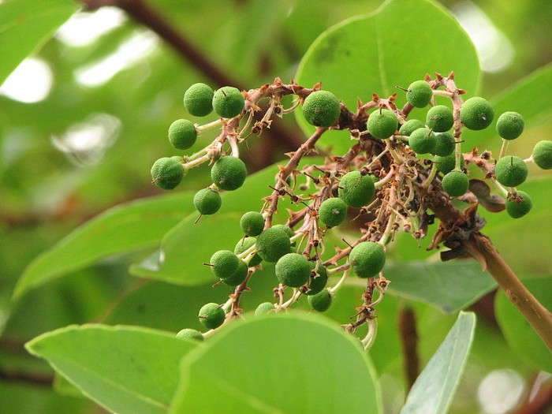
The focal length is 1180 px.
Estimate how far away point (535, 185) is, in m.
0.363
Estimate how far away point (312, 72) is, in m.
0.342
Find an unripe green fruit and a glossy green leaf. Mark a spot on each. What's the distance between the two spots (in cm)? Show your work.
Unripe green fruit: pixel (322, 109), depth ~ 26.1 cm
Glossy green leaf: pixel (442, 371), depth ~ 24.0 cm
Offset in the image plane ~ 6.0 cm
Depth offset = 26.1 - 24.0 = 2.1 cm
Total distance = sqrt(offset in the image plane**2 + depth offset**2) = sqrt(6.0**2 + 2.1**2) = 6.4 cm
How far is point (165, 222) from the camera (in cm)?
38.8
